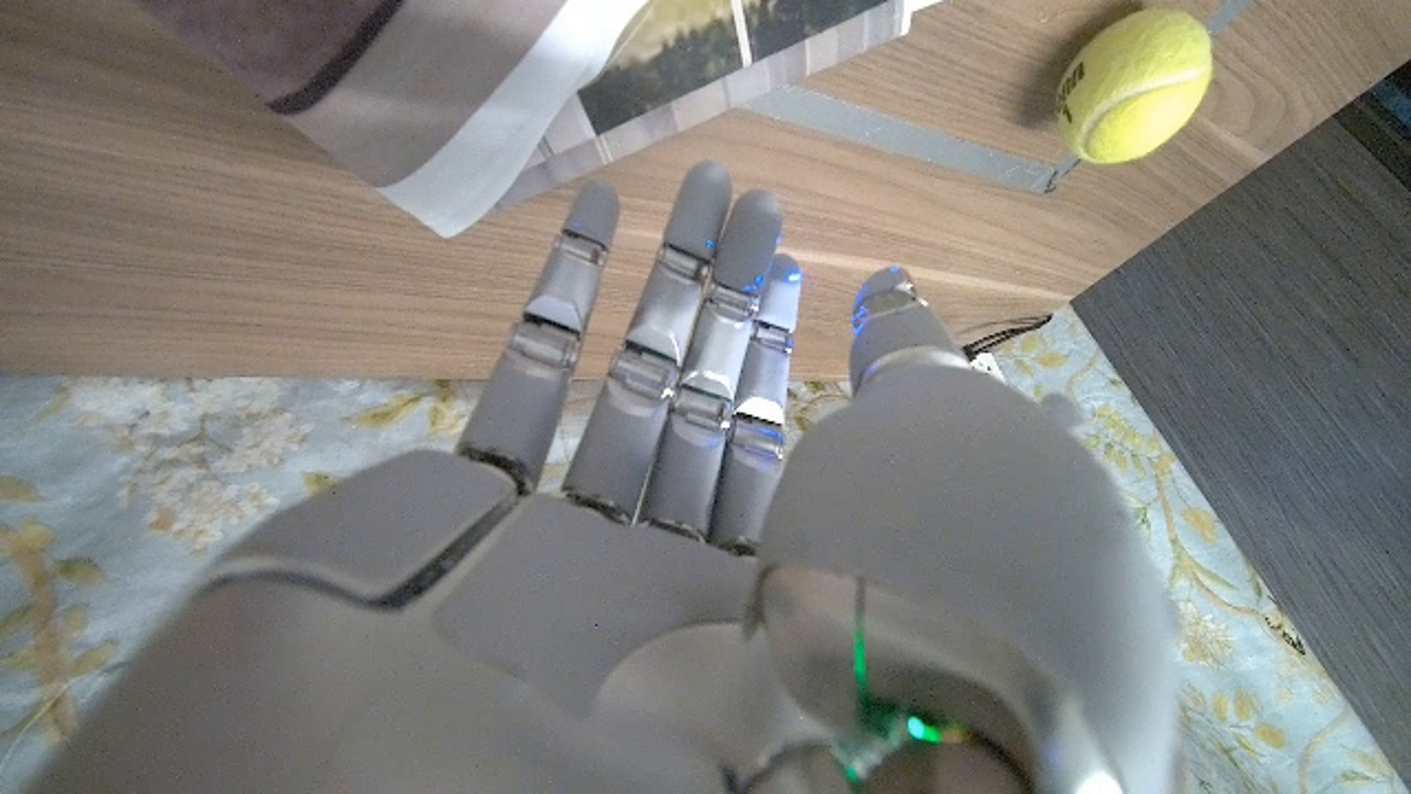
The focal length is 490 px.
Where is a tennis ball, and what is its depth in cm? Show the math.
Position in the image: (1134, 84)
Endpoints: (1091, 42), (1179, 129)
Span in pixels = sqrt((1179 - 1091)^2 + (129 - 42)^2) = 124 px
Real span ≈ 6.3 cm
Distance from the camera = focal length * real span / span in pixels = 490 * 6.3 / 124 = 24.9 cm
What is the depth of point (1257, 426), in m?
1.244
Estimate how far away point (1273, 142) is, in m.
0.398
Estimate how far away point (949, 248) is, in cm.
41.5
